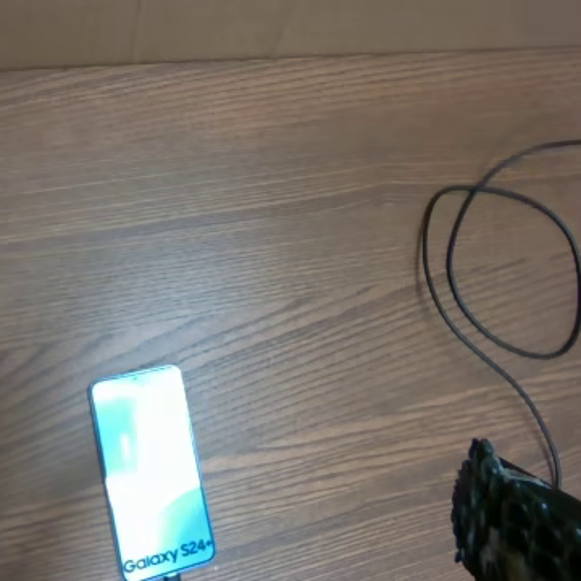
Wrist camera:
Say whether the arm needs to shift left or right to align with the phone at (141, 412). left
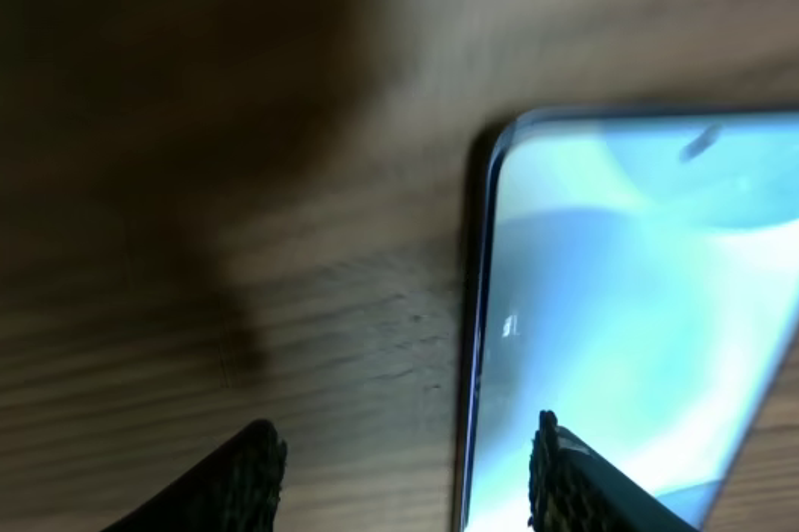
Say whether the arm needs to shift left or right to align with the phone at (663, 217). right
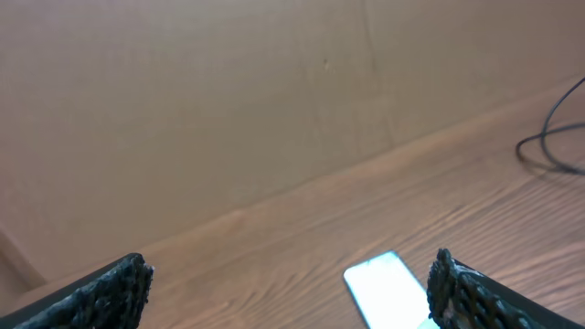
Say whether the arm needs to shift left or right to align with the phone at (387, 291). right
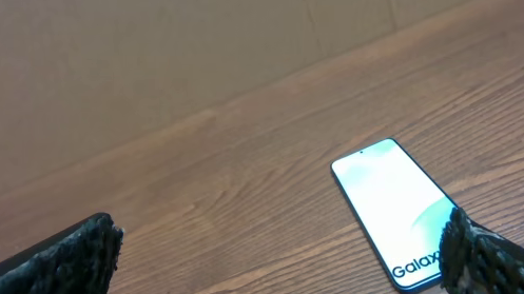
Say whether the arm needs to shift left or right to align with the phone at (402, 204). right
